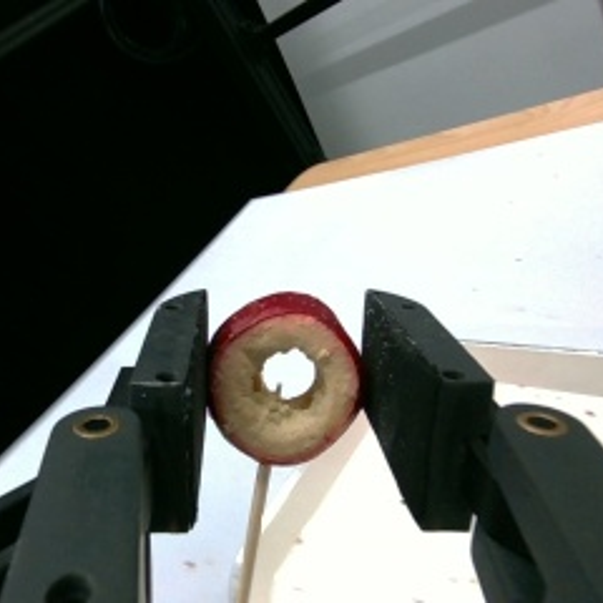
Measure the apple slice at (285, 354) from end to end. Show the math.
Physical size: about 2.7 cm
Opposite edges: (285, 292), (285, 463)
Size in the image = 463 - 292 = 171 px
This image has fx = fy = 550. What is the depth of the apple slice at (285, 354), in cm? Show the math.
Depth = focal length * physical size / size in the image = 550 * 2.7 / 171 = 8.7 cm
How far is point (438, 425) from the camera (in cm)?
7.2
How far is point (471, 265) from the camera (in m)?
0.32
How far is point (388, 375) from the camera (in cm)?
8.8
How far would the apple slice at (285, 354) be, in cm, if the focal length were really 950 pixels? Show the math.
Depth = focal length * physical size / size in the image = 950 * 2.7 / 171 = 15.0 cm
